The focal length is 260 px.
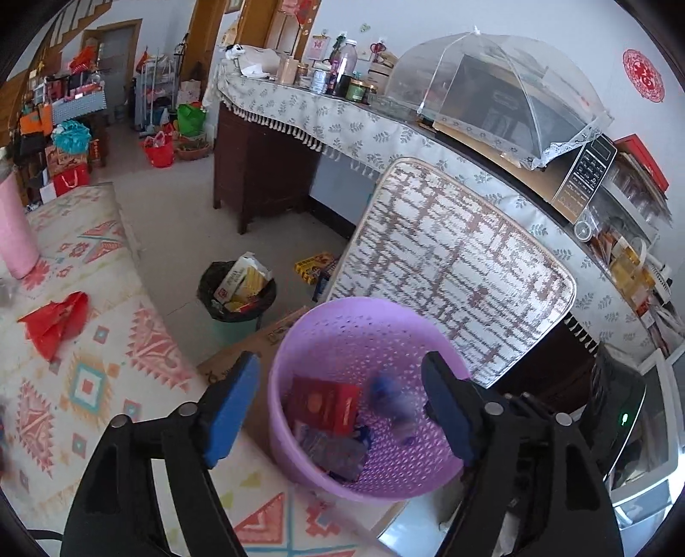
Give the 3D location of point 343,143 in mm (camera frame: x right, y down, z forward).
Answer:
(5, -469, 783)

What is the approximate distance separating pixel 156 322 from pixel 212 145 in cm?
270.8

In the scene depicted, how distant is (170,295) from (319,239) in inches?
37.34

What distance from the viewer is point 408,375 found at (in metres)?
0.333

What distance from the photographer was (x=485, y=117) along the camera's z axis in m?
0.486

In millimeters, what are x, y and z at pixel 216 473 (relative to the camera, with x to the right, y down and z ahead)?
(-95, 143, 145)

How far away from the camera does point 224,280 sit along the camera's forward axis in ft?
2.904

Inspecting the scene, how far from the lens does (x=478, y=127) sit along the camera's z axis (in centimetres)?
51.6

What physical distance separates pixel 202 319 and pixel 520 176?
1.292m

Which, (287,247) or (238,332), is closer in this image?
(238,332)

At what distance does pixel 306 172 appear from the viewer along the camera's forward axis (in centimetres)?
154.8

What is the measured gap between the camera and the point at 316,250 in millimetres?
1567

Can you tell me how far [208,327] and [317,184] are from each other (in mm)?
1138

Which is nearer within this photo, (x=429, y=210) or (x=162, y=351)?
(x=162, y=351)

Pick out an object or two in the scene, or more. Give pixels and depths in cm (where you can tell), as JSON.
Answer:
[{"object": "patterned tablecloth", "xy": [86, 368]}, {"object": "pink flask", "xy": [15, 231]}, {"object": "red wrapper", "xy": [56, 319]}, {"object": "sideboard", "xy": [266, 167], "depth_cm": 127.8}, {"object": "dark bin", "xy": [238, 300], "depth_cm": 89.8}, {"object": "purple perforated basket", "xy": [367, 317], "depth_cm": 31.1}]

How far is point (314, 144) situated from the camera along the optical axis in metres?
0.856

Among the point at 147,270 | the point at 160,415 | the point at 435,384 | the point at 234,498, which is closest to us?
the point at 435,384

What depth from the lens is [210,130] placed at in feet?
6.998
